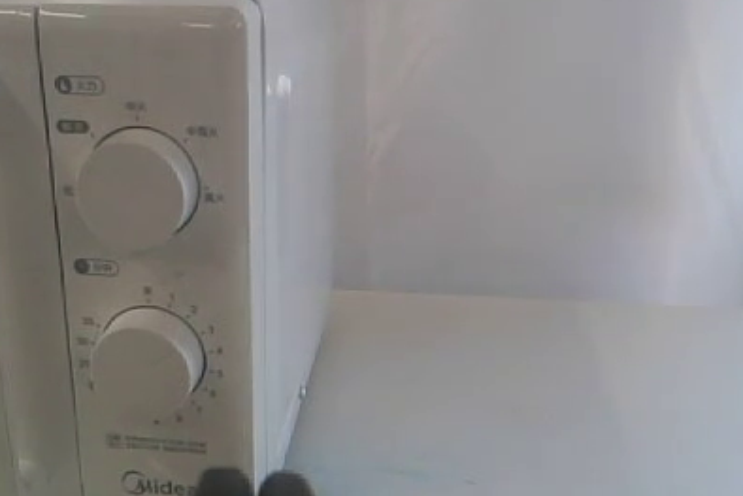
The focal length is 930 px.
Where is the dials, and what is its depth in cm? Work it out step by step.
Pixel: (136, 189)
Edge pixels: (90, 230), (182, 148)
Size in pixels = sqrt((182 - 90)^2 + (230 - 148)^2) = 123 px
Actual size ≈ 4.5 cm
Depth = focal length * actual size / size in pixels = 930 * 4.5 / 123 = 34.0 cm
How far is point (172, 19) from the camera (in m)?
0.298
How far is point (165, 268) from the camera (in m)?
0.339
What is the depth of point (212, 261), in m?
0.335
